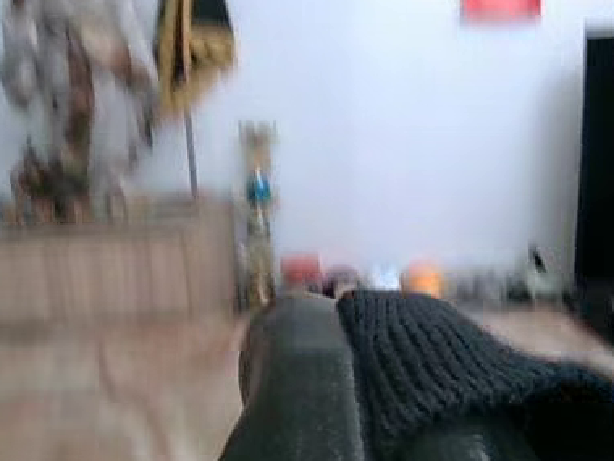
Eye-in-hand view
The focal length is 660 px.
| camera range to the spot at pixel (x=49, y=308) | 1092 millimeters |
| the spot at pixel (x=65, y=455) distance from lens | 579 millimeters |
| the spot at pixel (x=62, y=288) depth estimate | 1086 millimeters |
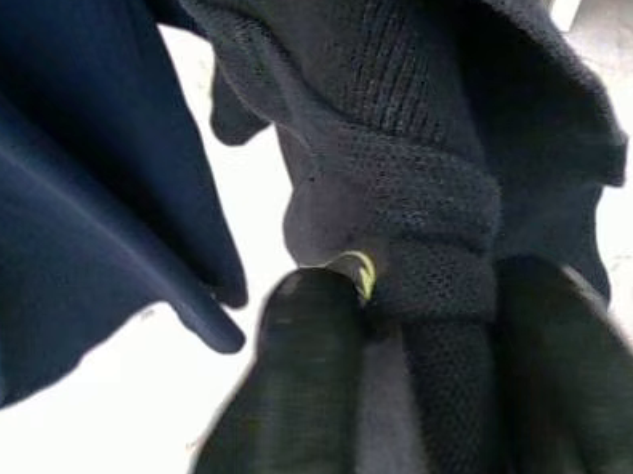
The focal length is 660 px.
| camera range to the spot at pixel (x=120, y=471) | 747 millimeters |
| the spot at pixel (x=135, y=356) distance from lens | 805 millimeters |
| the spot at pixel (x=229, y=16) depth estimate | 106 millimeters |
